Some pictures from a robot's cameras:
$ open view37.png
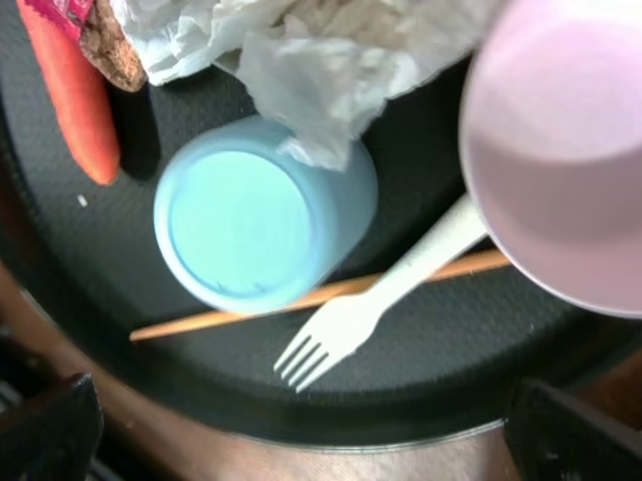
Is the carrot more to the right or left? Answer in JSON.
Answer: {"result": "left"}
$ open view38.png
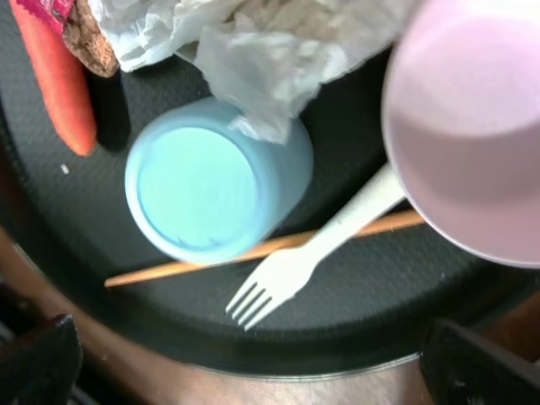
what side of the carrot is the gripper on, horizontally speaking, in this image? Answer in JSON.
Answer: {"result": "right"}
